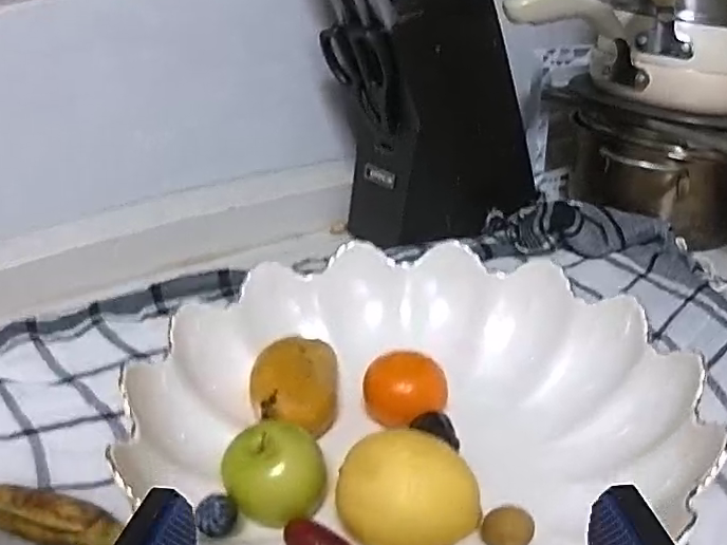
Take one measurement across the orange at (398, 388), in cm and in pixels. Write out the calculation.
Physical size ≈ 4.5 cm
Edge pixels: (365, 402), (442, 370)
Apparent size = √((442 − 365)² + (402 − 370)²) = 83 px
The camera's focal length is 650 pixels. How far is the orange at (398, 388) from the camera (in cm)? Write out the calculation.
Depth = focal length × physical size / apparent size = 650 × 4.5 / 83 = 35.2 cm
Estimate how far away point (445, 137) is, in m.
0.519
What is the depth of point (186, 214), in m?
0.538
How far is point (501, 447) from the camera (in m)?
0.352
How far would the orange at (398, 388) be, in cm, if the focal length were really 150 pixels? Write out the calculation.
Depth = focal length × physical size / apparent size = 150 × 4.5 / 83 = 8.1 cm
